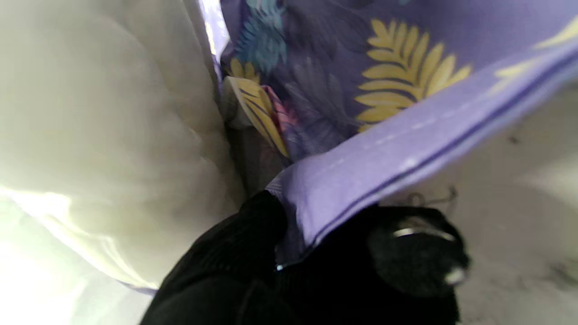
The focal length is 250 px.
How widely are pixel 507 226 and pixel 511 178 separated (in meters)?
0.02

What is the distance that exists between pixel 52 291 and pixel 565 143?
0.63 metres

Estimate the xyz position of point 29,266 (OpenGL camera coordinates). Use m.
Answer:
(-0.447, -0.167, -0.425)

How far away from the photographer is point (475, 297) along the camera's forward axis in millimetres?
94

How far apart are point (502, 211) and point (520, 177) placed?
0.042 feet

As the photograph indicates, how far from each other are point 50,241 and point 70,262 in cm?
6.1

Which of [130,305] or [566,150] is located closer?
[566,150]

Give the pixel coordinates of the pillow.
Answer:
(104, 136)

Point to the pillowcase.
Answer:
[407, 154]

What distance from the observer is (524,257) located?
77 millimetres

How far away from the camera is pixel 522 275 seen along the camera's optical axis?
79 mm

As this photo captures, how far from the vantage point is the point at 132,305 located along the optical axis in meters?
0.44

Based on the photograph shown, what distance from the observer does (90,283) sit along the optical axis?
1.442 feet

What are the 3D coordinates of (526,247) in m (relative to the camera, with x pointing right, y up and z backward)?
(0.077, -0.024, -0.076)

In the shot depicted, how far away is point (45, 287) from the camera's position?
1.362ft

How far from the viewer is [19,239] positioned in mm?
446

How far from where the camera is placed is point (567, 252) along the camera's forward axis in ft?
0.22
